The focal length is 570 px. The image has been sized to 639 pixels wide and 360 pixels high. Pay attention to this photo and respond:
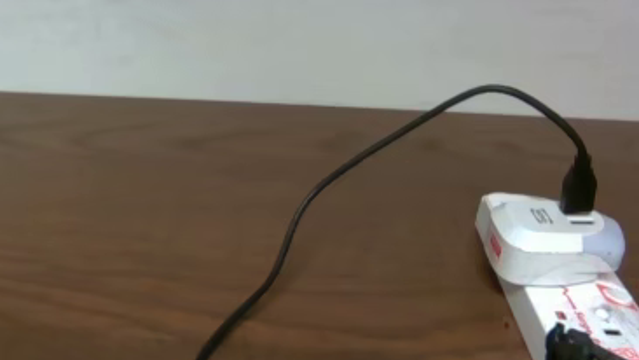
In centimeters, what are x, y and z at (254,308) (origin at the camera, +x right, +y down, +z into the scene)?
(-4.1, 7.9, 34.6)

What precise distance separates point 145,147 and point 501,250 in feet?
1.081

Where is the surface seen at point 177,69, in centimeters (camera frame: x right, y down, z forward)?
(-15.4, -11.9, 60.0)

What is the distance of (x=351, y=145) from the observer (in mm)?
543

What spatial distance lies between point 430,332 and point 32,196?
12.69 inches

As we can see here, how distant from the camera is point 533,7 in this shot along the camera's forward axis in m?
0.577

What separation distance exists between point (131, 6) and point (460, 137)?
0.355 metres

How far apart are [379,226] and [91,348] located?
223mm

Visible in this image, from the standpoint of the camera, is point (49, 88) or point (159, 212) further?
point (49, 88)

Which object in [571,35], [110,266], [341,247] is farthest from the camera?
[571,35]

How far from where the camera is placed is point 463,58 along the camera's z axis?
60.0 centimetres

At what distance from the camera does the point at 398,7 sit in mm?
574

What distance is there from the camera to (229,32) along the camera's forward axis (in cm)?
58.2

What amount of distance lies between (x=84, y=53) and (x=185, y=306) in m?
0.371

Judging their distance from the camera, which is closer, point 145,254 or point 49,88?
point 145,254

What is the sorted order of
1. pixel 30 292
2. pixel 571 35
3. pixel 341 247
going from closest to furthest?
pixel 30 292, pixel 341 247, pixel 571 35

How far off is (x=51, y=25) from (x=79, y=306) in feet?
1.208

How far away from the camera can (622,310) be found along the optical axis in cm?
32.8

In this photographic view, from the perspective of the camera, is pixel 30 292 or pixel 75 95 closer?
pixel 30 292

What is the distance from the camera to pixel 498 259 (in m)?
0.348

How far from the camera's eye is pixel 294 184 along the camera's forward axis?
0.479 meters

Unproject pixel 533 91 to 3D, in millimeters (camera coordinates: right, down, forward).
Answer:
(218, -91, 619)

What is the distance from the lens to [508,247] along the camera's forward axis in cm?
33.5
